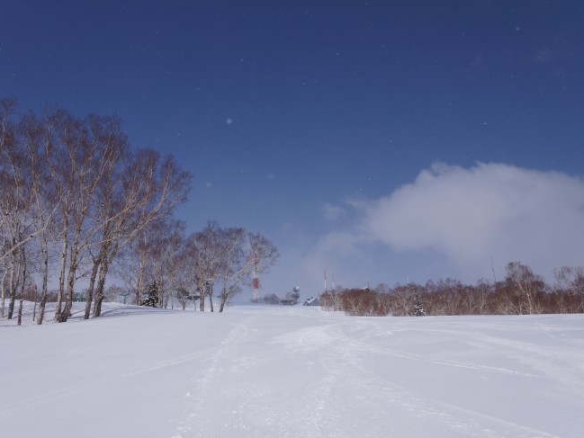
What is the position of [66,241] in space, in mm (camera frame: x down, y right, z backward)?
(1146, -11504, -17783)

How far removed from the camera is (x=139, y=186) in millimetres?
20196

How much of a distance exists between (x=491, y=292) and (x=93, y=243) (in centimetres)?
6184

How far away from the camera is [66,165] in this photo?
18491 mm

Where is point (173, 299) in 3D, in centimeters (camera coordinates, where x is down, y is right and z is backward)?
(1121, -1646, -4870)

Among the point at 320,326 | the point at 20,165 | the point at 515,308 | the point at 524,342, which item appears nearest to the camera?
the point at 524,342

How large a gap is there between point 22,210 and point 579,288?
221 feet

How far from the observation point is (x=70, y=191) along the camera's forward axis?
18112mm

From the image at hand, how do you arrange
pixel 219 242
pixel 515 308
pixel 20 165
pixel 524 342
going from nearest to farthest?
1. pixel 524 342
2. pixel 20 165
3. pixel 219 242
4. pixel 515 308

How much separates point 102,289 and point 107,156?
770 cm

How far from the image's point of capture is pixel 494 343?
859 centimetres

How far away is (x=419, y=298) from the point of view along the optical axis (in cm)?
5481

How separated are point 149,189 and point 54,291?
56820mm

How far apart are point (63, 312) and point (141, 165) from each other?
8922 mm

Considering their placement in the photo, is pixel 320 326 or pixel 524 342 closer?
pixel 524 342

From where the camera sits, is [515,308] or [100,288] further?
[515,308]

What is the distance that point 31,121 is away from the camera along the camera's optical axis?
18.1 m

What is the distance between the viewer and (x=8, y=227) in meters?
19.0

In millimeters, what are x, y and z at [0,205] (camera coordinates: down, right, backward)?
(-724, -15668, -18680)

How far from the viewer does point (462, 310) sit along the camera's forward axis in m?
56.6

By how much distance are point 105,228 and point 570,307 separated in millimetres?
54762

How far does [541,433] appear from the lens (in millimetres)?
3508

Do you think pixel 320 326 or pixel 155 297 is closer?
pixel 320 326
